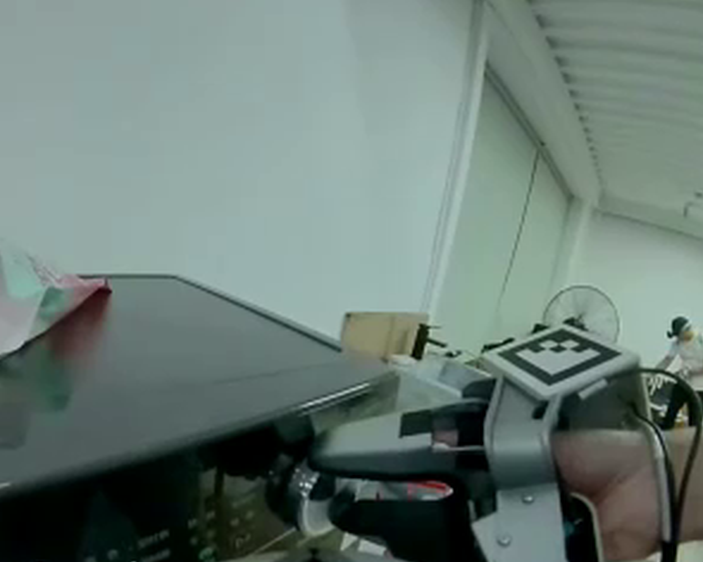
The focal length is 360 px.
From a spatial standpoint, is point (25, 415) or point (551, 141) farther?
point (551, 141)

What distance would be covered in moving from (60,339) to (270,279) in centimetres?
87.9

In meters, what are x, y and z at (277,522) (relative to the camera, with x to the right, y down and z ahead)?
(-0.042, 0.144, 0.179)

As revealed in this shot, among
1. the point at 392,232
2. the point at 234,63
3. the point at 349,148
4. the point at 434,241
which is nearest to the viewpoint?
the point at 234,63

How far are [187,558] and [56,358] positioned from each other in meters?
0.158

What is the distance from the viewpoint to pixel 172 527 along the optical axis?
0.124m

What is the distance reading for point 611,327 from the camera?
2.857 metres

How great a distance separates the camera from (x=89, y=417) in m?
0.132

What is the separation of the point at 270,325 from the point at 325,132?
0.944m

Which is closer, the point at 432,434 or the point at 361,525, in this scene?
the point at 432,434

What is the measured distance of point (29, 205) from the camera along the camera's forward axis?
584mm

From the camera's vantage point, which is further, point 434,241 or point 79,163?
point 434,241

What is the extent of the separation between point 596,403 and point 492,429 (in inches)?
2.27

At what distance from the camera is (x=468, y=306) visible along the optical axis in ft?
9.009

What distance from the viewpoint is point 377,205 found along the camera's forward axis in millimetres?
1425

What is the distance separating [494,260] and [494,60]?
1.476 meters

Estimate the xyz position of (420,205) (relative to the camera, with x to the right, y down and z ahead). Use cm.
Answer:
(31.0, -34.1, 166.0)

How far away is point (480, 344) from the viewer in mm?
3239

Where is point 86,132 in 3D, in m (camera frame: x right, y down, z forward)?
(-0.545, -0.351, 0.652)

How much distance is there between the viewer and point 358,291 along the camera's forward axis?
1440 mm

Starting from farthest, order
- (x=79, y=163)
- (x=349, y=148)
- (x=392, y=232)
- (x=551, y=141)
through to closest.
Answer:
(x=551, y=141) > (x=392, y=232) > (x=349, y=148) > (x=79, y=163)

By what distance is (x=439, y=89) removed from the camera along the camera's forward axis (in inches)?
63.42

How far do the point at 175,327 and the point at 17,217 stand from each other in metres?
0.610
